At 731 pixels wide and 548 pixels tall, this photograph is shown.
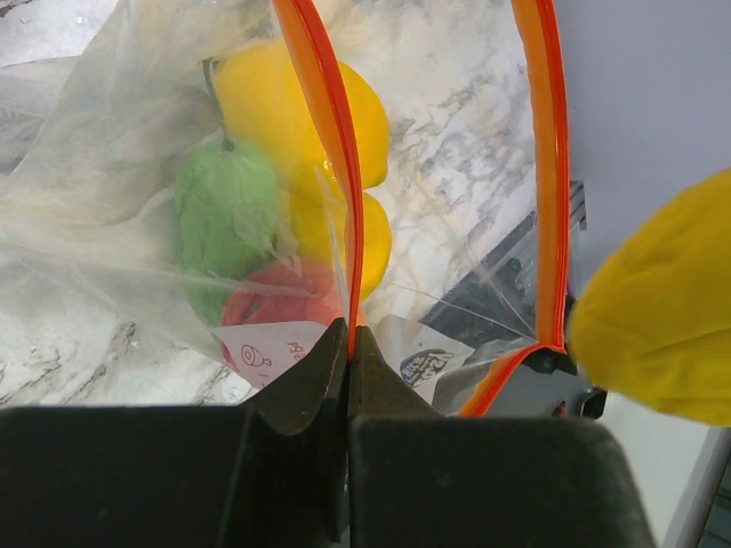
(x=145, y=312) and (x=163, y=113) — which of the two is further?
(x=145, y=312)

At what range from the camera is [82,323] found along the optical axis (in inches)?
11.22

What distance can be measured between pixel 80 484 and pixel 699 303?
9.9 centimetres

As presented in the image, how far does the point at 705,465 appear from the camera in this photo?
6.409 ft

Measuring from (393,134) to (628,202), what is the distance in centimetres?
46.4

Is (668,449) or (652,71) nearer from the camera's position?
(652,71)

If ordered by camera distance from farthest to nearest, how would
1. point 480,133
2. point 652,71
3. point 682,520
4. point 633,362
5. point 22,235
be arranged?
point 682,520 > point 652,71 > point 480,133 > point 22,235 > point 633,362

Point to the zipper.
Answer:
(329, 137)

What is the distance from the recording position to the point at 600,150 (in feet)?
2.216

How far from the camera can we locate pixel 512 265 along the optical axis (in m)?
0.640

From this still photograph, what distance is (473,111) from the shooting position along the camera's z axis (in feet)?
1.686

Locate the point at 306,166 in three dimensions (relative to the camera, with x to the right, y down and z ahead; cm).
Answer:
(-2.3, -4.3, 16.9)

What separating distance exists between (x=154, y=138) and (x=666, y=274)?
288 mm

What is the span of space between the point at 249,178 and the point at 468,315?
444 millimetres

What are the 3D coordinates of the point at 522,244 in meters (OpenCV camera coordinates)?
(0.224, -0.050, 0.651)

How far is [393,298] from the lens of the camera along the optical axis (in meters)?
0.482

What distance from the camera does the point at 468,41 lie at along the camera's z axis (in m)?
0.485

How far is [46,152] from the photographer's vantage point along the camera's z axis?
0.252 metres
